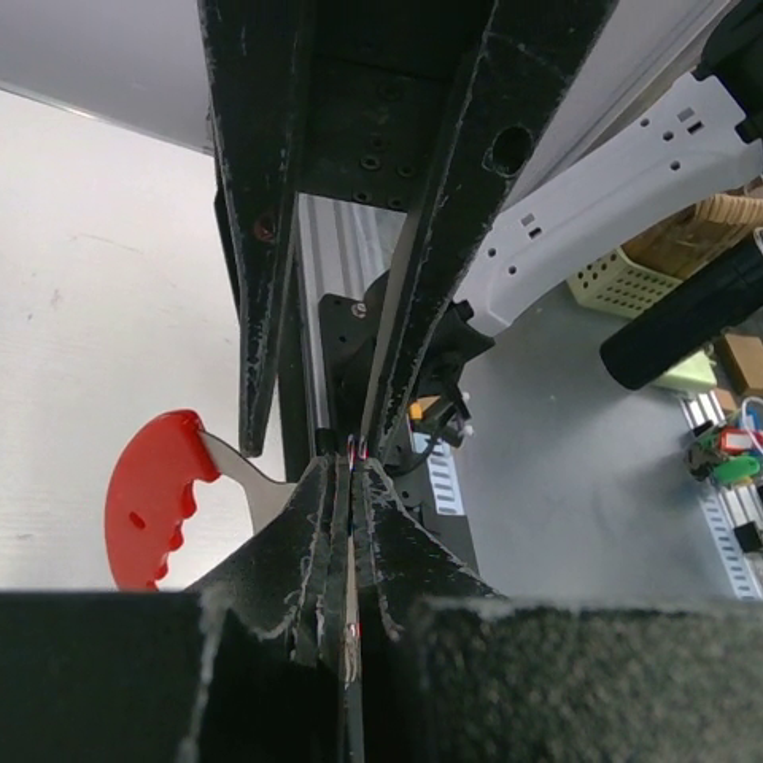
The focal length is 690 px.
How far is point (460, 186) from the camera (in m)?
0.140
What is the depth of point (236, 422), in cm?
50.8
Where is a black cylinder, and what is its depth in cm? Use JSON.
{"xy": [754, 271], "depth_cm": 66.7}
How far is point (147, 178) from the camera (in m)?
0.590
